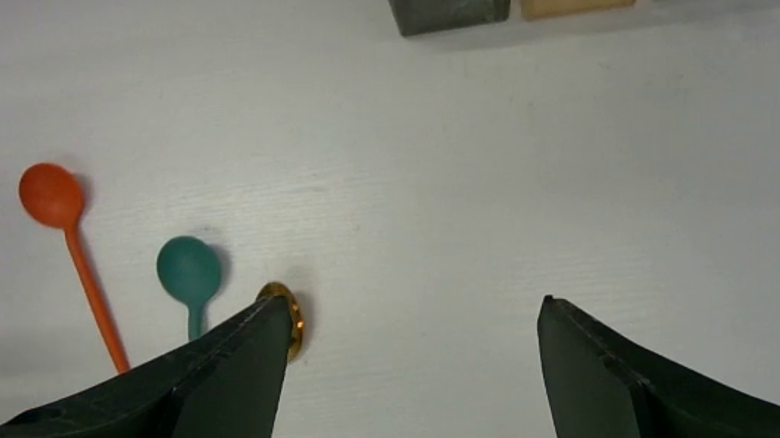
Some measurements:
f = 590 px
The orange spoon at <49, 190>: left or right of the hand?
left
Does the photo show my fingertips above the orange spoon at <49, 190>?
no
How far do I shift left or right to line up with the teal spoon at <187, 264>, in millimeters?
left by 142 millimeters
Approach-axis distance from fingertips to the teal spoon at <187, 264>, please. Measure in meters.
0.141 meters
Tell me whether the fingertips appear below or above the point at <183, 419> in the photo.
above
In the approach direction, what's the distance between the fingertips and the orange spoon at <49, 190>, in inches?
7.4 inches
